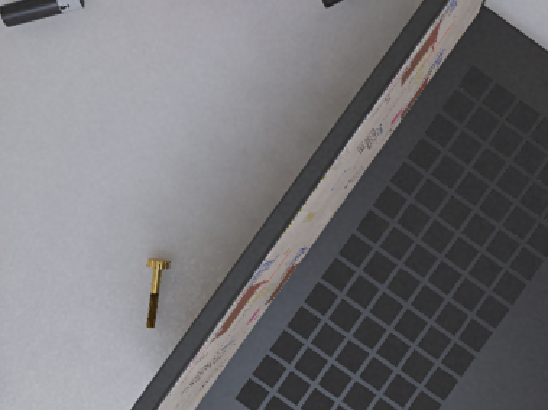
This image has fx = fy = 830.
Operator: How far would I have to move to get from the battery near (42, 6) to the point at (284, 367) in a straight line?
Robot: 276mm
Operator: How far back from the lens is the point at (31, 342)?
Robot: 566mm
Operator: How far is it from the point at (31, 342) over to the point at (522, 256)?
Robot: 324mm
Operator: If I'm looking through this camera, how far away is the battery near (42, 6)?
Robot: 541mm
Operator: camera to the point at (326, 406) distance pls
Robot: 540mm
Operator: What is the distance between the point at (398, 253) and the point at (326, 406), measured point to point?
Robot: 109mm
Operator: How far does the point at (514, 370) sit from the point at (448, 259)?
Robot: 84mm
